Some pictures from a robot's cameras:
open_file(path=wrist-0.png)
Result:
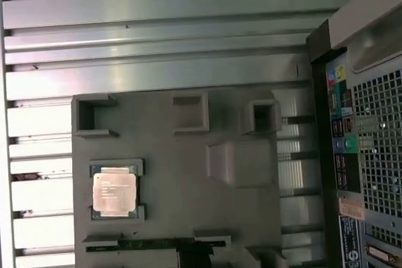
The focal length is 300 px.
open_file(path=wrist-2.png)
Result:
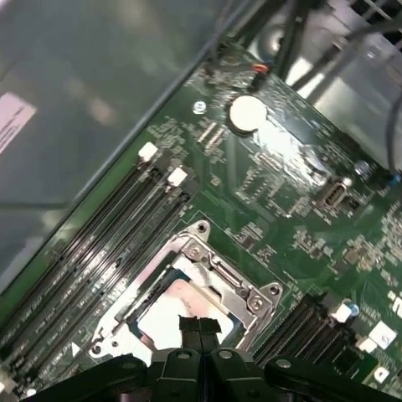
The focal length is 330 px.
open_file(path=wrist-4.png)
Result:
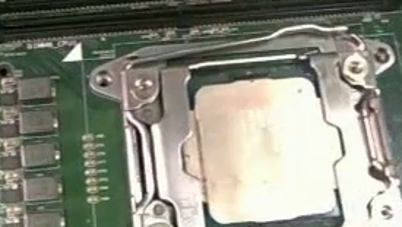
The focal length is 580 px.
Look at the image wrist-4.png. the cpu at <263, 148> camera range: 17.9 cm
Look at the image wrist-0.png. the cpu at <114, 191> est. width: 4.3 cm
